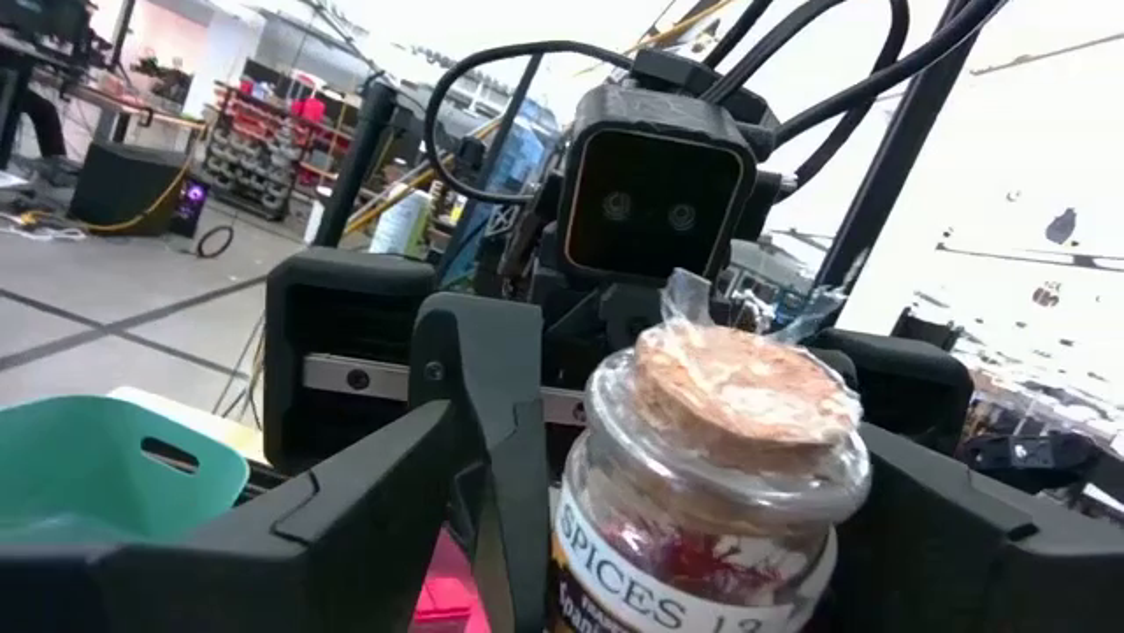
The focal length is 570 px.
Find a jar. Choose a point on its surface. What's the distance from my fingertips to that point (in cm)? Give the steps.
Where the fingertips would meet: pixel (620, 421), depth: about 11.0 cm
Jar: pixel (692, 551), depth: about 6.6 cm
Ahead = object depth - fingertip depth = 6.6 - 11.0 = -4.4 cm
Right of the fingertips: about 0.5 cm
Down from the fingertips: about 0.8 cm
Straight-line distance = sqrt(ahead^2 + right^2 + down^2) = sqrt((-4.4)^2 + 0.5^2 + 0.8^2) = 4.5 cm
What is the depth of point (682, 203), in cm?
15.7
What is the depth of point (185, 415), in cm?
72.7
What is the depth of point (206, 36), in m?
4.780
